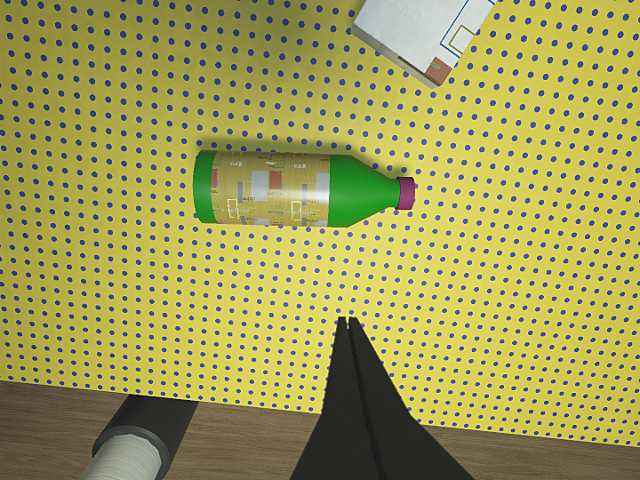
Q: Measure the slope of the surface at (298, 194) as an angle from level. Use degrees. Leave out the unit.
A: 2
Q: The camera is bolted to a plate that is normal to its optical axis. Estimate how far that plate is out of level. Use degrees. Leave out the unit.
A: 15
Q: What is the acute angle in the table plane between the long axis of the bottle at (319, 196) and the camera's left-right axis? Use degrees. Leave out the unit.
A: 2
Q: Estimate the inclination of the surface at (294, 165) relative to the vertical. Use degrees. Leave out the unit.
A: 44
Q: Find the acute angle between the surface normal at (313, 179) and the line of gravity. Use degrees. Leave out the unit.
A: 25
